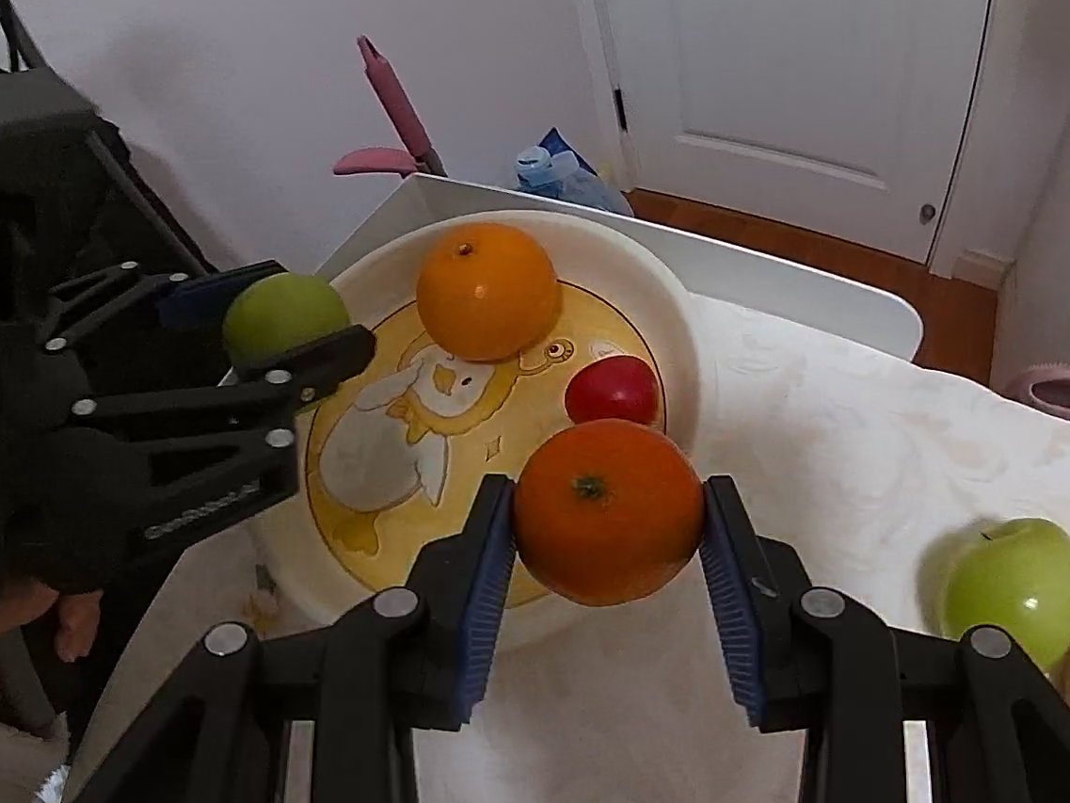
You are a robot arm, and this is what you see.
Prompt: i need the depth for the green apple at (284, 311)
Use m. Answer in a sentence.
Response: The green apple at (284, 311) has a depth from the camera of 0.177 meters.

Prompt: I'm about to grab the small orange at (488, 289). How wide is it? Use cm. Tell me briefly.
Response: Measured across, the small orange at (488, 289) comes to 6.0 centimeters.

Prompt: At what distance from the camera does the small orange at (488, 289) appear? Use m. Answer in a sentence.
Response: The camera sees the small orange at (488, 289) at a depth of 0.222 meters.

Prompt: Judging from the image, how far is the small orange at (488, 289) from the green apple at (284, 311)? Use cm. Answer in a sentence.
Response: The small orange at (488, 289) and the green apple at (284, 311) sit about 8.0 centimeters from each other.

